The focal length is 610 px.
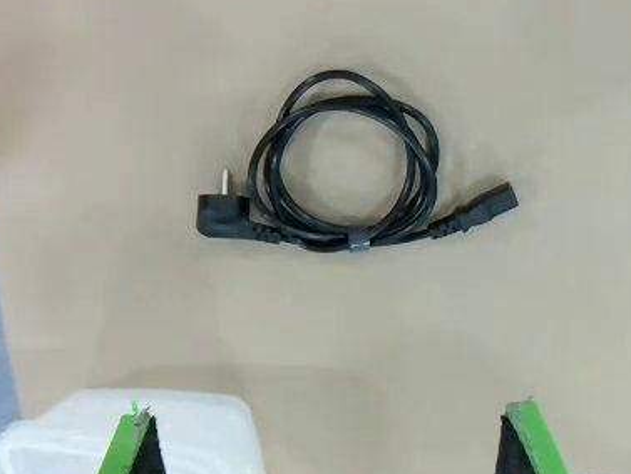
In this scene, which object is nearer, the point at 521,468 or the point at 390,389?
the point at 521,468

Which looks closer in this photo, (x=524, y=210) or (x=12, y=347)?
(x=524, y=210)

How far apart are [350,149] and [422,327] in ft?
0.46

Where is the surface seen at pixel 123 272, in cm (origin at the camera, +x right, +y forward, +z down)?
(-15.2, 46.4, 2.7)

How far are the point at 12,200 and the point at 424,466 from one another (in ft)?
1.34

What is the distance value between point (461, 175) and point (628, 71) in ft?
0.45

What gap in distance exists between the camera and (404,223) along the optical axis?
405 mm

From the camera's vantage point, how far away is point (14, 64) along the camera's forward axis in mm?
430

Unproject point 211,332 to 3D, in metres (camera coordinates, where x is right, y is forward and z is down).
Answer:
(-0.081, 0.466, 0.074)

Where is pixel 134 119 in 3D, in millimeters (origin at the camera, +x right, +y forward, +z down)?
(-133, 428, -87)

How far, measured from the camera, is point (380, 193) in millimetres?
415

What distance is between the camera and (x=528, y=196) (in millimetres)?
399

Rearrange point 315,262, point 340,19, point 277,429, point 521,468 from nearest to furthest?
point 521,468 < point 340,19 < point 315,262 < point 277,429

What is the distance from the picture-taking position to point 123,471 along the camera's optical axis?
0.11 m

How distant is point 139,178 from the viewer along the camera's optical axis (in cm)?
44.0

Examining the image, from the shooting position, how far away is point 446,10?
373mm

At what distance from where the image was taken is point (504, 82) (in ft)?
1.25

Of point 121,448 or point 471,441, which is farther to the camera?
point 471,441

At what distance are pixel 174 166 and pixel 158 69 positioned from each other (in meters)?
0.07

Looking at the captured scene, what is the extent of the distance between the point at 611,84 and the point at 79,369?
0.48m

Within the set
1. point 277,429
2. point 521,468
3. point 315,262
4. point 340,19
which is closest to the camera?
point 521,468

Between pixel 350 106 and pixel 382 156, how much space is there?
0.04 m

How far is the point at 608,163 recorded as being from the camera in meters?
0.38
